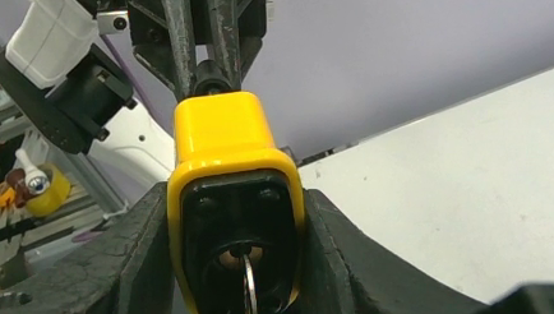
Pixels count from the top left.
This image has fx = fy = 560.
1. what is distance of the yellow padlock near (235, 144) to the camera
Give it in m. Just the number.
0.116
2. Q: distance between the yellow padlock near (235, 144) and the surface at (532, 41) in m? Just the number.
0.846
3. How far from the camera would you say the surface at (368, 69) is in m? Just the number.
0.830
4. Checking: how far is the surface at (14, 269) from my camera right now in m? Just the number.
0.918
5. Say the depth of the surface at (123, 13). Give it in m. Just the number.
0.234
